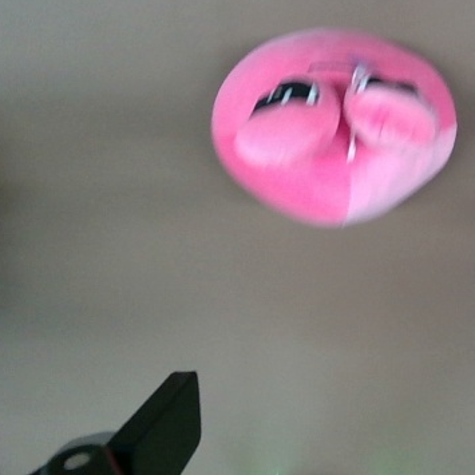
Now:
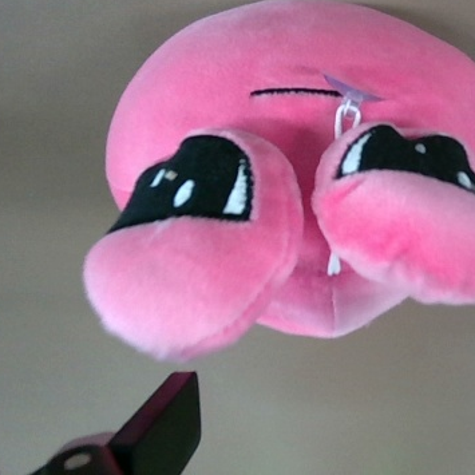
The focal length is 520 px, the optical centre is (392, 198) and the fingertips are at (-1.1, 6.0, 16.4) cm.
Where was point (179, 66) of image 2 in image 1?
[266, 58]
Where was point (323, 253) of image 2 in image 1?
[349, 146]
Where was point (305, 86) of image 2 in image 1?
[337, 61]
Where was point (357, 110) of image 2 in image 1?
[364, 69]
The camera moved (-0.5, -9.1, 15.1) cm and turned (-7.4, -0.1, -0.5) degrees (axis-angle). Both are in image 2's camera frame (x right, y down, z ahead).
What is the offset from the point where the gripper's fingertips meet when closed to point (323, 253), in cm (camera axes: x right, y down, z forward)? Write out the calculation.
Match in image 1: (349, 146)
Lens distortion: small
Without the rotation = (349, 146) rotated by (7.4, 0.1, 0.5) degrees = (350, 77)
Shift in y = 77 − 253 = -176 px
Pixels from centre = 77 − 198 = -121 px
Depth = (focal length × move down − pixels from centre × move ahead) ÷ shift = (520 × (-9.1) − (-121) × 15.1) ÷ (-176) = (-4732 − (-1827.1)) ÷ (-176) = -2904.9 ÷ (-176) = 16.5 cm
Right of the camera = (x − centre x) × depth ÷ focal length = (323 − 392) × 16.5 ÷ 520 = -2.2 cm
Down from the camera = (y − centre y) × depth ÷ focal length = (253 − 198) × 16.5 ÷ 520 = 1.7 cm
From the fingertips = (right, down, depth) − fingertips = (-2.2, 1.7, 16.5) − (-1.1, 6.0, 16.4) = (-1.1, -4.3, 0.1) cm
Between the fingers? no
